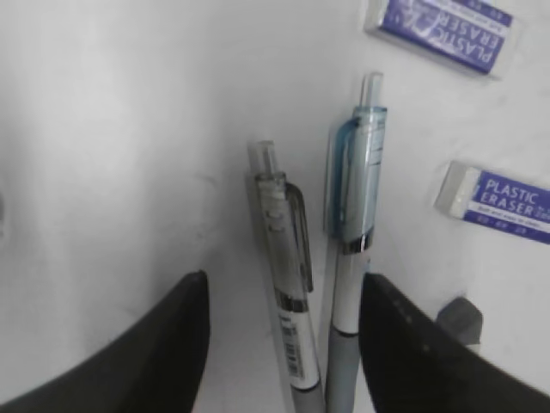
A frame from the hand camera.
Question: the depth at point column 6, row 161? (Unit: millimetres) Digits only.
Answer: 133

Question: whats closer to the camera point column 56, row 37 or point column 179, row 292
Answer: point column 179, row 292

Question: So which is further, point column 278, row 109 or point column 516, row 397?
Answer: point column 278, row 109

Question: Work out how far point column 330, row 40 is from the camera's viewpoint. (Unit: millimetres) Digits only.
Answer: 141

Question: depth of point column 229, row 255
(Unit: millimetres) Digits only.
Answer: 155

